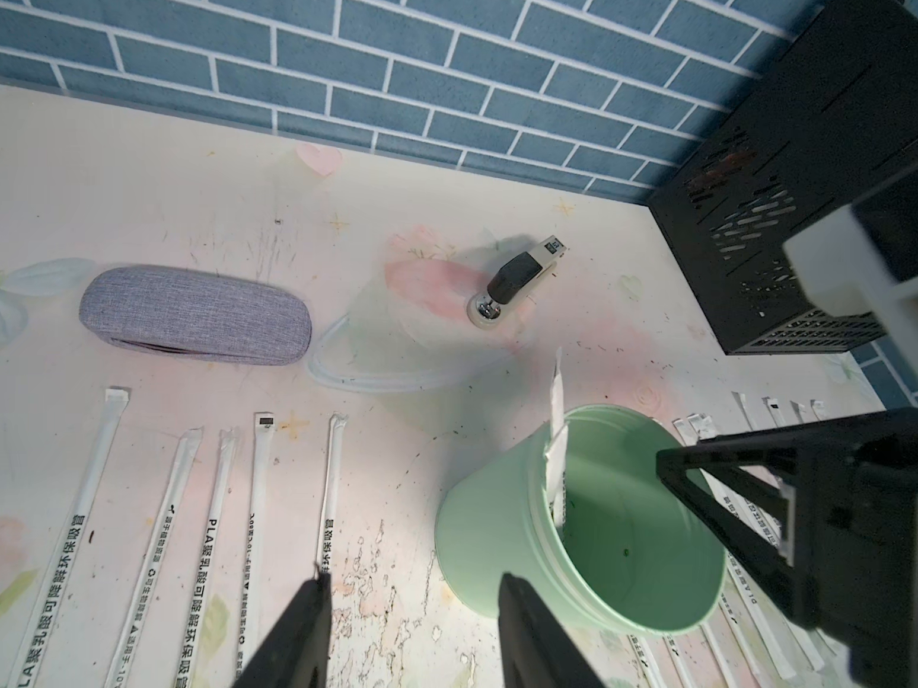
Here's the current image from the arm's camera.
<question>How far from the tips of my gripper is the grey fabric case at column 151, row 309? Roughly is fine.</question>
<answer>29 centimetres</answer>
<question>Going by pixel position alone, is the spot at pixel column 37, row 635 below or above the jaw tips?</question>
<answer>below</answer>
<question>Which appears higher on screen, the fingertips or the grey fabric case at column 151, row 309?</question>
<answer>the grey fabric case at column 151, row 309</answer>
